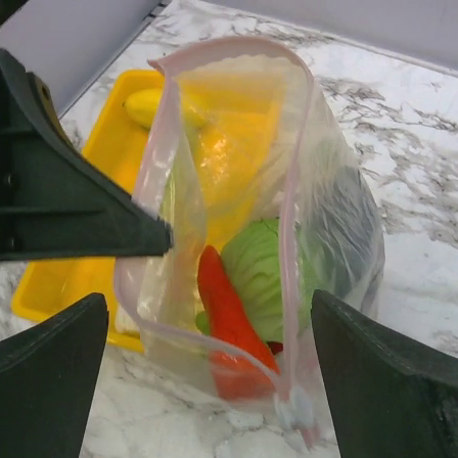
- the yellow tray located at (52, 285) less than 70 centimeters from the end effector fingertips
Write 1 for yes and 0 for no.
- 1
